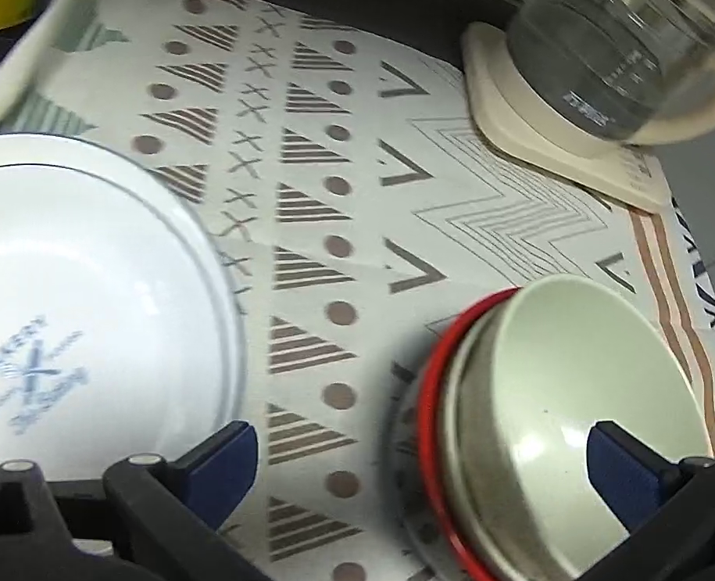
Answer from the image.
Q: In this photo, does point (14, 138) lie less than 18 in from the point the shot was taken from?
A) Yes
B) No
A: A
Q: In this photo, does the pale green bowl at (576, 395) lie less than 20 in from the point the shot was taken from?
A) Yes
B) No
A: A
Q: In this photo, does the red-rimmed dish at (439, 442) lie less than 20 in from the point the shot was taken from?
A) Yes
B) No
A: A
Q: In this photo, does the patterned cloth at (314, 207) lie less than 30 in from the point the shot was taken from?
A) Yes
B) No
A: A
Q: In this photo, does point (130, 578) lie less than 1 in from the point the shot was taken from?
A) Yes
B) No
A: B
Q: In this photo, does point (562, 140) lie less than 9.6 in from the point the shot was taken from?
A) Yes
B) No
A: B
